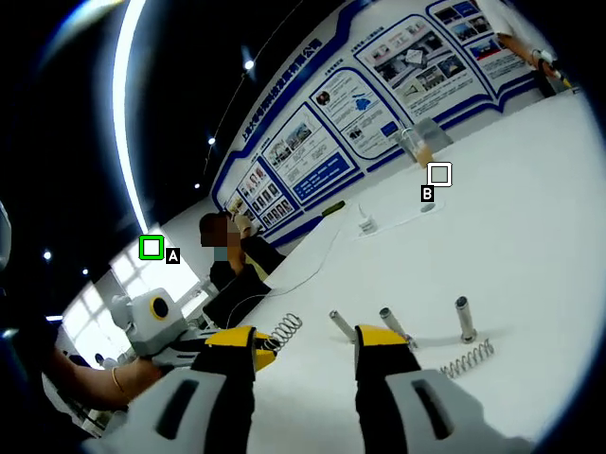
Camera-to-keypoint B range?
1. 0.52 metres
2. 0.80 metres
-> 1
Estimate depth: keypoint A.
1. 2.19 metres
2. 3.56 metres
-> 2
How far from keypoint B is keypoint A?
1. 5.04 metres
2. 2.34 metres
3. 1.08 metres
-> 1
